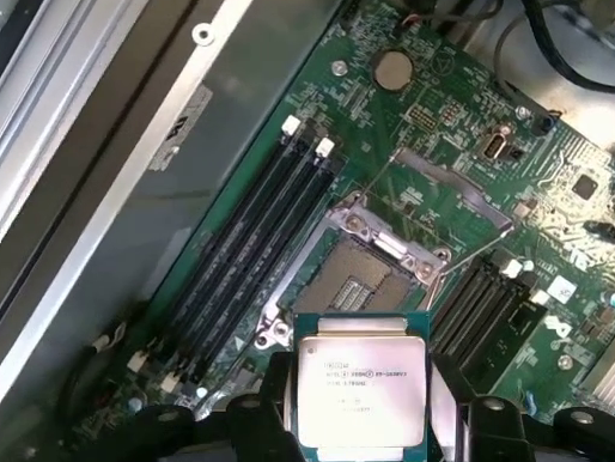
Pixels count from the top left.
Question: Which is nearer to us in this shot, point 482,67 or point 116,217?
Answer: Point 116,217 is nearer.

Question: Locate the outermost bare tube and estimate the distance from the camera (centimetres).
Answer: I'd need a view that shows the outermost bare tube, and this one doesn't.

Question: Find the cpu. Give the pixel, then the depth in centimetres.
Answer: 361,394, 14.4 centimeters

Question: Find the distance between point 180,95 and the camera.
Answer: Depth: 10.4 centimeters.

